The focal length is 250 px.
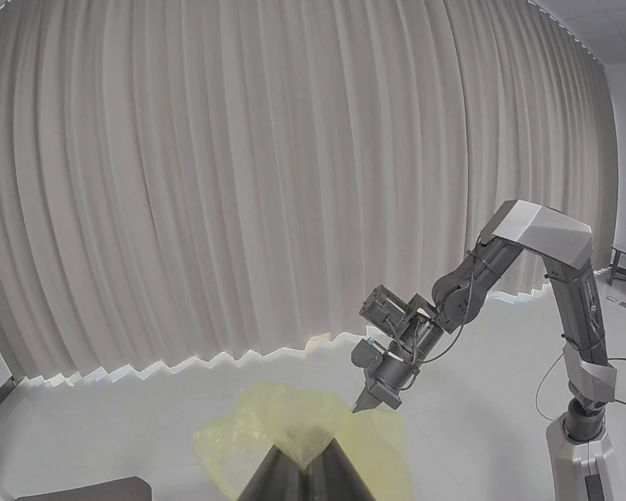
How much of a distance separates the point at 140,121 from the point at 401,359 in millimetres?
1495

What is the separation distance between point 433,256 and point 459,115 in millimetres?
909

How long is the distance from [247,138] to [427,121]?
1.019 meters

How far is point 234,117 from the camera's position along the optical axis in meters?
1.145

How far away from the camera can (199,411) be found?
0.948 m

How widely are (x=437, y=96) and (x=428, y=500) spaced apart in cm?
188.8

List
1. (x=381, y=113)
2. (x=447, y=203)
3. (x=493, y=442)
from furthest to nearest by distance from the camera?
(x=447, y=203), (x=381, y=113), (x=493, y=442)

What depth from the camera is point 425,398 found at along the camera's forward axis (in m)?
0.950

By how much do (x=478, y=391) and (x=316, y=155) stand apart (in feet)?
4.483

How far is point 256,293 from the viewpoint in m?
1.308

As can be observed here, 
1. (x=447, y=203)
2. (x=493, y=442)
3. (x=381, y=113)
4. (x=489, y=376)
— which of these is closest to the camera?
(x=493, y=442)

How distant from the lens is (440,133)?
1377mm

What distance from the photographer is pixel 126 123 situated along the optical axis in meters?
1.053

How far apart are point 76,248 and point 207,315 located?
85.9 cm

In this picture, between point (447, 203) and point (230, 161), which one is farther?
point (447, 203)

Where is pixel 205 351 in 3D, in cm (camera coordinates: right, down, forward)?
(-62.8, 57.6, 131.1)

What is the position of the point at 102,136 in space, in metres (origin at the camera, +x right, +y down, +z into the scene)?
(-1.058, -0.642, 1.026)

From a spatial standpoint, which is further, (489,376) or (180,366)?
(180,366)

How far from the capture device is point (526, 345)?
1191 mm

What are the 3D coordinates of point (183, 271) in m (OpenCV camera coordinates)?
(-0.667, 0.093, 1.210)

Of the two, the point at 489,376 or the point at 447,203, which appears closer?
the point at 489,376

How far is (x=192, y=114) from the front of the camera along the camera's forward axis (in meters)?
1.097

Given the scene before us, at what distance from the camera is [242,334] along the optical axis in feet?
4.459
